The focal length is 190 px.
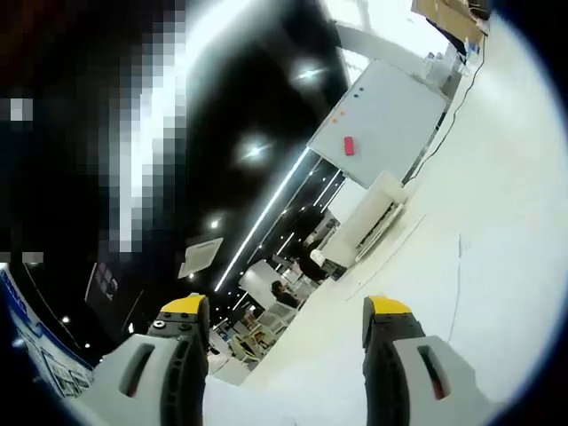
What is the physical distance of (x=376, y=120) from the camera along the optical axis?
910mm

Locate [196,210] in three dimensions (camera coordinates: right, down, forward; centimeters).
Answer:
(-143.8, -7.3, 280.1)

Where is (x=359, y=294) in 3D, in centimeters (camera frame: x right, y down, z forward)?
(17.7, 18.6, 38.9)

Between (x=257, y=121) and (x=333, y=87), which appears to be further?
(x=333, y=87)

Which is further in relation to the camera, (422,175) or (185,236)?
(185,236)

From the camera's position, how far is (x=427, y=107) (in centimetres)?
76.6

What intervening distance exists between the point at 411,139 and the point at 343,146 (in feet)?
1.40

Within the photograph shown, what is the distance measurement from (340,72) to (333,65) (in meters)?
0.35

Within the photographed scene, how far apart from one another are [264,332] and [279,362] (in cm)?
379.7

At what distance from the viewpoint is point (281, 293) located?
2.85 metres

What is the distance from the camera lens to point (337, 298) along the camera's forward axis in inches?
20.51

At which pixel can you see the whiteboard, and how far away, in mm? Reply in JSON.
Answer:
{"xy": [382, 120], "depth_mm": 897}

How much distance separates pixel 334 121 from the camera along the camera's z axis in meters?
1.01

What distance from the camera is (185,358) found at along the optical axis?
0.05m

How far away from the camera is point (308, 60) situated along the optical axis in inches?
89.35

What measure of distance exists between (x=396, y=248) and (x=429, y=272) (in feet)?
0.70

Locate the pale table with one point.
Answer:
(497, 248)

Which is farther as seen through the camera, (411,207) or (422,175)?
(422,175)

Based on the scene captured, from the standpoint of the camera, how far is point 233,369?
138.4 cm
